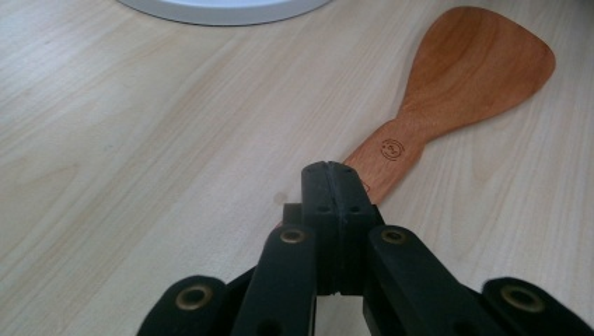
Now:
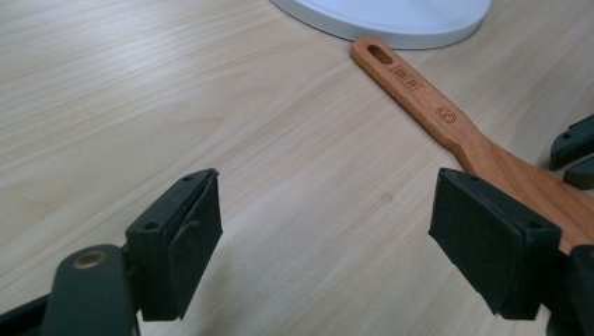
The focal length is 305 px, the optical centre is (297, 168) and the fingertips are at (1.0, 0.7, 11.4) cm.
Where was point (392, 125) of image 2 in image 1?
[276, 113]
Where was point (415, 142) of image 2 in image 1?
[304, 124]
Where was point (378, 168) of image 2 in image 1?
[268, 167]
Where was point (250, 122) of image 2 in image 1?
[113, 157]
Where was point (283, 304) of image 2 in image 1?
out of view
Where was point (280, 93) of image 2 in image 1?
[144, 111]
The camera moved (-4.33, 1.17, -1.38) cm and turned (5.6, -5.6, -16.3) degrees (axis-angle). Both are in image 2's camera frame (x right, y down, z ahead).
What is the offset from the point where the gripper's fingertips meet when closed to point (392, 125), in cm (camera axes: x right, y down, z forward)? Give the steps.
In image 1: (276, 113)
Lens distortion: small
With the camera's turn undone = (276, 113) rotated by (-5.6, 5.6, 16.3) degrees = (317, 144)
Shift in x = 317 − 392 = -75 px
Pixels from centre = 317 − 297 = 20 px
Depth = (focal length × move right − pixels from centre × move ahead) ÷ shift = (305 × (-4.33) − 20 × (-1.38)) ÷ (-75) = (-1320.65 − (-27.6)) ÷ (-75) = -1293.05 ÷ (-75) = 17.2 cm
Right of the camera = (x − centre x) × depth ÷ focal length = (392 − 297) × 17.2 ÷ 305 = 5.4 cm
Down from the camera = (y − centre y) × depth ÷ focal length = (125 − 168) × 17.2 ÷ 305 = -2.4 cm
From the fingertips = (right, down, depth) − fingertips = (5.4, -2.4, 17.2) − (1.0, 0.7, 11.4) = (4.4, -3.1, 5.8) cm
Would the fingertips close on that exact spot? no
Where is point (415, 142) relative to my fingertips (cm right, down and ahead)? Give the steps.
In image 1: (304, 124)
Lens distortion: small
With the camera's turn undone = (304, 124) rotated by (-5.6, 5.6, 16.3) degrees = (341, 161)
Shift in x = 341 − 415 = -74 px
Pixels from centre = 341 − 297 = 44 px
Depth = (focal length × move right − pixels from centre × move ahead) ÷ shift = (305 × (-4.33) − 44 × (-1.38)) ÷ (-74) = (-1320.65 − (-60.72)) ÷ (-74) = -1259.93 ÷ (-74) = 17.0 cm
Right of the camera = (x − centre x) × depth ÷ focal length = (415 − 297) × 17.0 ÷ 305 = 6.6 cm
Down from the camera = (y − centre y) × depth ÷ focal length = (142 − 168) × 17.0 ÷ 305 = -1.4 cm
From the fingertips = (right, down, depth) − fingertips = (6.6, -1.4, 17.0) − (1.0, 0.7, 11.4) = (5.6, -2.1, 5.6) cm
Would the fingertips close on that exact spot? no
